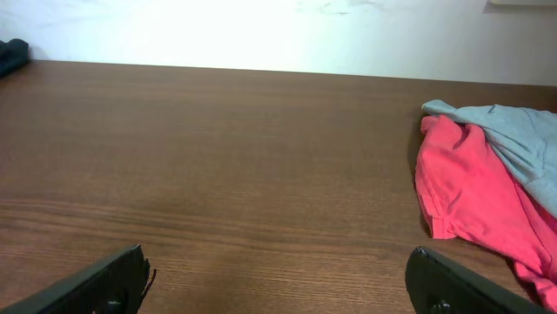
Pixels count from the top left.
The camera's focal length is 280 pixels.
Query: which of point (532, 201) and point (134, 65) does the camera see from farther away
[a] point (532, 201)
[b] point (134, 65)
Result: b
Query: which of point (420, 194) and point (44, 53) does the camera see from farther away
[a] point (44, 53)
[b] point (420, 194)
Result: a
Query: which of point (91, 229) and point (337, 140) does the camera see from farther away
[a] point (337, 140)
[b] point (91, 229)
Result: a
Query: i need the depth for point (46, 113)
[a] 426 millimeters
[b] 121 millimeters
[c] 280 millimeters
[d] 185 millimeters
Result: a
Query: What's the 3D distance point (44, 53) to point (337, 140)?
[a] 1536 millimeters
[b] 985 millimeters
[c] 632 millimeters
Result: c
